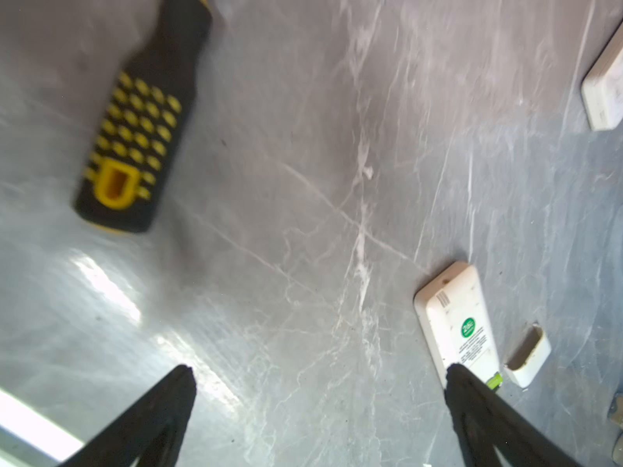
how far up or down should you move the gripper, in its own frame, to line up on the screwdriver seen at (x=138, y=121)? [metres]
up by 0.078 metres
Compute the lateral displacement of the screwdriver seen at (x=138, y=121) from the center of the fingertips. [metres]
left by 0.064 metres
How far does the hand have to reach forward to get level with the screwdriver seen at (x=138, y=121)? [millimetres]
40 millimetres
